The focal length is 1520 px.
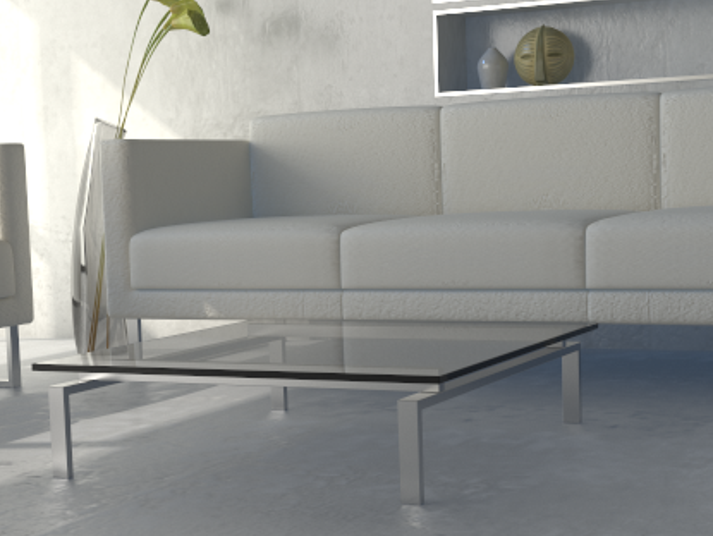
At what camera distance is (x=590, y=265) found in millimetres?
3202

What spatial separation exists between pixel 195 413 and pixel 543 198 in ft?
3.85

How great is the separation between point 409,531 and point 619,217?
4.39ft

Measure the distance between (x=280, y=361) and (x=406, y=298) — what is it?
1.01 m

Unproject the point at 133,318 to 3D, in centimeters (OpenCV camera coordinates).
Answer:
(-55, 12, 373)

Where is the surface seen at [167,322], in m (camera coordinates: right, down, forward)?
(-0.58, 0.17, 4.66)

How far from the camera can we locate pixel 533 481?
7.72ft

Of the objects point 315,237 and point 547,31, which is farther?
point 547,31

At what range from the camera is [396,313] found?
3411mm

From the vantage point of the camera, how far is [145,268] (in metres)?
3.68

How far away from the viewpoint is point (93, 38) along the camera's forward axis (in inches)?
185

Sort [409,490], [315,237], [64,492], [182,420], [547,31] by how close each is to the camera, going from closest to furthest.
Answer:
[409,490] → [64,492] → [182,420] → [315,237] → [547,31]

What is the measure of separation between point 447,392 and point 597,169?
5.33 ft

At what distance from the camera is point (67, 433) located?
2479 millimetres

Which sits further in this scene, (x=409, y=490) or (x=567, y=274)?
(x=567, y=274)

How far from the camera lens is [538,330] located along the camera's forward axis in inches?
109

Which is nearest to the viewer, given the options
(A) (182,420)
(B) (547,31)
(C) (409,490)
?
(C) (409,490)

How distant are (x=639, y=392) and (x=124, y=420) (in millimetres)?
1088

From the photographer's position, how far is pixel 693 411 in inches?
118

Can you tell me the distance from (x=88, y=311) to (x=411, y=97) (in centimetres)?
107

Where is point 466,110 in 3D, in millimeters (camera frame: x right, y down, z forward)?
(278, -399, 3943)

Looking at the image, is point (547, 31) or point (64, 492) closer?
point (64, 492)

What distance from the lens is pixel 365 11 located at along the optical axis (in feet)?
14.1
